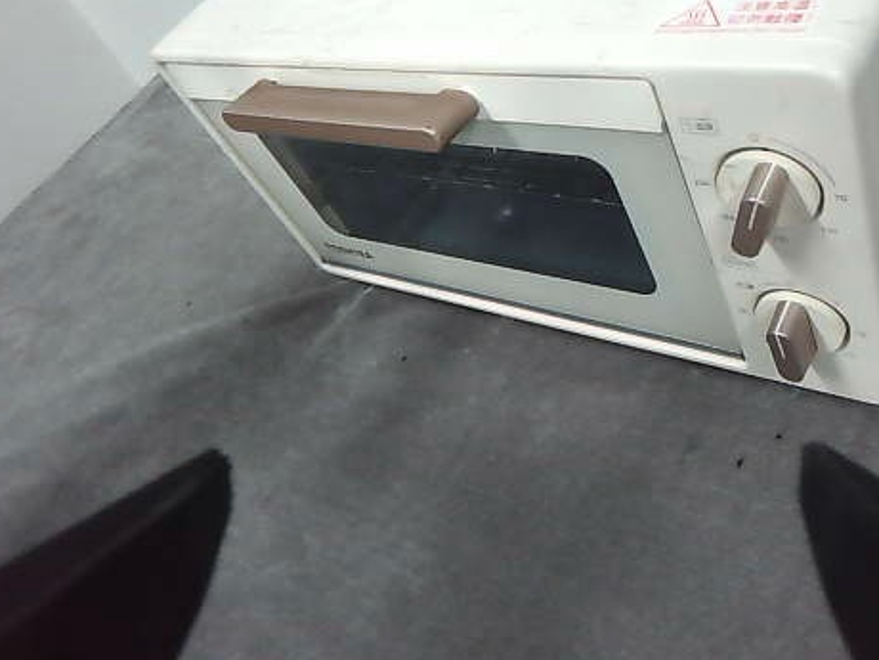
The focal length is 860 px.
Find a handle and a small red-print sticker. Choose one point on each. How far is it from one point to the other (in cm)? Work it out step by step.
Handle: pixel (331, 115), depth ≈ 36.0 cm
Small red-print sticker: pixel (755, 12), depth ≈ 27.5 cm
Gap across the image ≈ 15.4 cm
Depth gap = 36.0 - 27.5 = 8.5 cm
Total distance = √(gap across the image² + depth gap²) = √(15.4² + 8.5²) = 17.6 cm
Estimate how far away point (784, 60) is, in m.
0.254
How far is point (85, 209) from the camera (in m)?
0.796
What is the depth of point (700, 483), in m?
0.398
